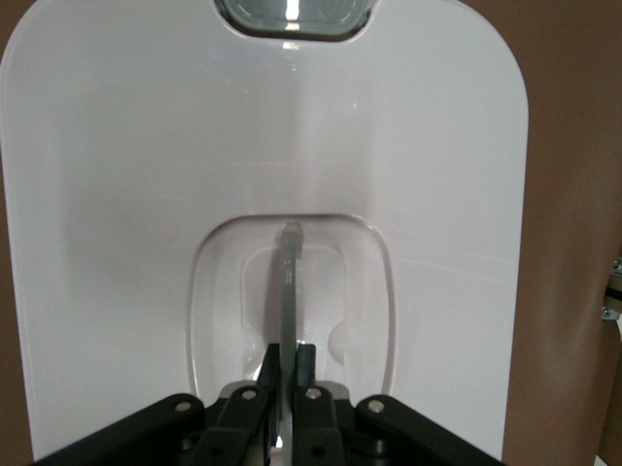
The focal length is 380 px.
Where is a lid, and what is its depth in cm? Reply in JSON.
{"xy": [147, 193], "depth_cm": 16.5}
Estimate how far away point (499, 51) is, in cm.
16.6
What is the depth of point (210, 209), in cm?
16.8
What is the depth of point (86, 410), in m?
0.177
